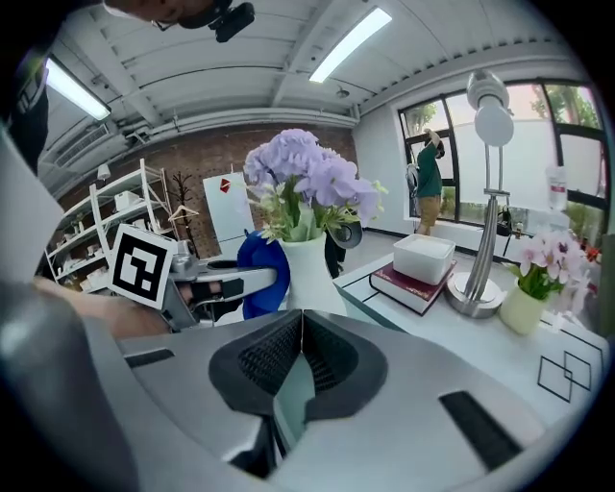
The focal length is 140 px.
the white flower pot @ (312,273) distance from lens:
17.6 centimetres.
distance camera to the point at (185,292):
12.4 centimetres.
which farther the point at (316,179) or the point at (391,262):
The point at (391,262).
